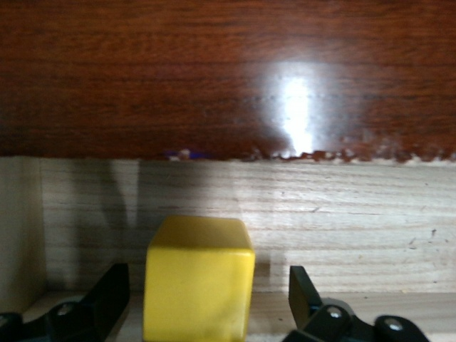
Are my finger tips less than 2 centimeters off from the yellow block at (x=198, y=282)? True or false? -> false
